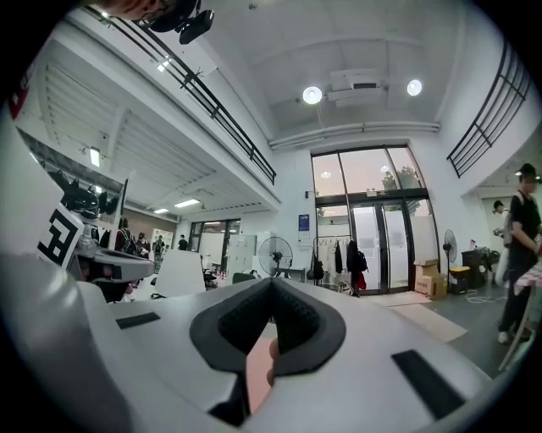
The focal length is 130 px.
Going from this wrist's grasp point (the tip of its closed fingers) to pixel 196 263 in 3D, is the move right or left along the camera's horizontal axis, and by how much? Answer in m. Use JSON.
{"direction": "left", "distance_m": 0.314}

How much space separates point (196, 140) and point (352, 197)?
3869mm

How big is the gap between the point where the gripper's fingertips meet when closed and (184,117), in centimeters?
203.6

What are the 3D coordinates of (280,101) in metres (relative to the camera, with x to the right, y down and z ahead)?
(0.268, -3.840, 3.447)

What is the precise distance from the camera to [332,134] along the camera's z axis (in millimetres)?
3591

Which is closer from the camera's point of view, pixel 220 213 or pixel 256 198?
pixel 256 198

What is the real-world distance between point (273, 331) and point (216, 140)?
2298 mm

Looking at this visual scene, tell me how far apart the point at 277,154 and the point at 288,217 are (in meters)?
2.581

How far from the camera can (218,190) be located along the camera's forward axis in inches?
130.54

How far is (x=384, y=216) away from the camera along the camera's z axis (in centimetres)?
288.0

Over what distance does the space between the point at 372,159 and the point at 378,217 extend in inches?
79.06

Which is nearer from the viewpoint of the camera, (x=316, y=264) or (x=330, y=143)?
(x=316, y=264)

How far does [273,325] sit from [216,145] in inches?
87.50

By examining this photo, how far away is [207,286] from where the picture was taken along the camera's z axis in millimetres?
3594

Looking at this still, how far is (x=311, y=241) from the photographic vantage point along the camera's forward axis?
10.698 feet

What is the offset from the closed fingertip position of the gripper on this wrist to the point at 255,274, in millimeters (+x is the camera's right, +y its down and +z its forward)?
(-244, 805, 1629)

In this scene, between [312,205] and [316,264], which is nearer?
[316,264]

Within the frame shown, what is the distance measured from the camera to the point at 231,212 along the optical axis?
4639mm

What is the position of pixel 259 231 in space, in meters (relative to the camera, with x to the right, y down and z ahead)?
(-0.412, 0.510, 3.959)

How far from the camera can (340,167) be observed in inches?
148.13

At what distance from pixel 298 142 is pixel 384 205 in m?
3.346

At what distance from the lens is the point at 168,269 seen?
0.395 m

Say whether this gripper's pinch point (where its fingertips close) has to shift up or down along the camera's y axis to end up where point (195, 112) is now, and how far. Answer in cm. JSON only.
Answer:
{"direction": "up", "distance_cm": 139.0}

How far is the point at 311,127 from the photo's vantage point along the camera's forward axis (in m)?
4.058

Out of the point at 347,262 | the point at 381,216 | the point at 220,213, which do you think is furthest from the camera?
the point at 220,213

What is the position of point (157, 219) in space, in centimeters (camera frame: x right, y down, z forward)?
(-525.2, 20.1, 463.9)

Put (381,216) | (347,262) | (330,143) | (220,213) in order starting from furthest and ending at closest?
(220,213), (330,143), (381,216), (347,262)
